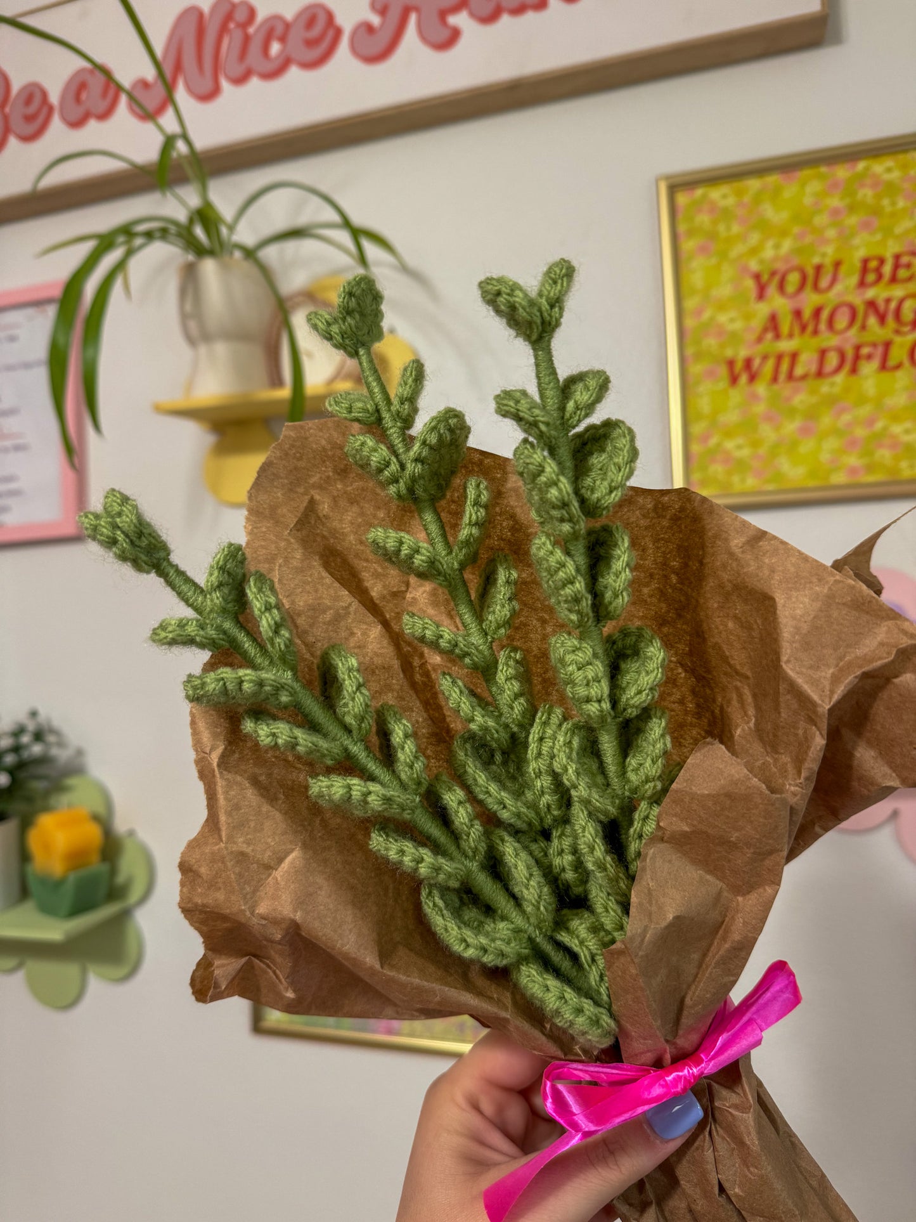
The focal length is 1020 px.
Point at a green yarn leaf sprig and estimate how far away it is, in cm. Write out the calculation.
Pixel: (515, 755)
Edge pixels: (367, 279), (569, 1030)
Apparent size = sqrt((569 - 367)**2 + (1030 - 279)**2) = 778 px
Real size ~ 27.7 cm
Distance = focal length * real size / apparent size = 1020 * 27.7 / 778 = 36.3 cm
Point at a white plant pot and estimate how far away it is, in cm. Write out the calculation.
Pixel: (226, 325)
Edge pixels: (220, 259), (232, 394)
Apparent size = sqrt((232 - 220)**2 + (394 - 259)**2) = 136 px
Real size ~ 10.0 cm
Distance = focal length * real size / apparent size = 1020 * 10.0 / 136 = 75.0 cm
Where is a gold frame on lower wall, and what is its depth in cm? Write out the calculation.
Pixel: (371, 1032)
Edge pixels: (251, 1021), (482, 1034)
Apparent size = sqrt((482 - 251)**2 + (1034 - 1021)**2) = 231 px
Real size ~ 17.4 cm
Distance = focal length * real size / apparent size = 1020 * 17.4 / 231 = 76.8 cm
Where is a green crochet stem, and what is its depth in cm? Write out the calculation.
Pixel: (579, 552)
Edge pixels: (542, 338), (619, 801)
Apparent size = sqrt((619 - 542)**2 + (801 - 338)**2) = 469 px
Real size ~ 16.4 cm
Distance = focal length * real size / apparent size = 1020 * 16.4 / 469 = 35.7 cm
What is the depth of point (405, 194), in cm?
75.3
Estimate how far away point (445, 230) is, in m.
0.747
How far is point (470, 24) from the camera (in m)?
0.712
